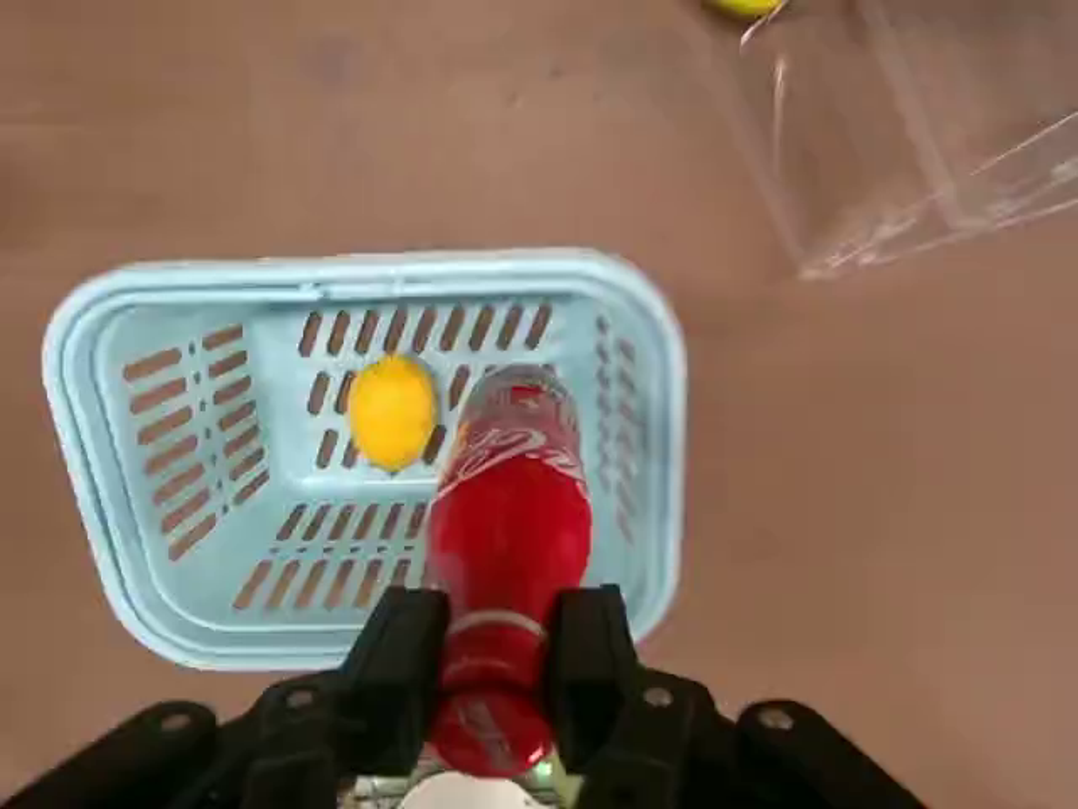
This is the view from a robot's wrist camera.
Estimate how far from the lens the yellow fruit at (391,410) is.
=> Around 45.9 cm.
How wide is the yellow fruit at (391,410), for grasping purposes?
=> 6.2 cm or so.
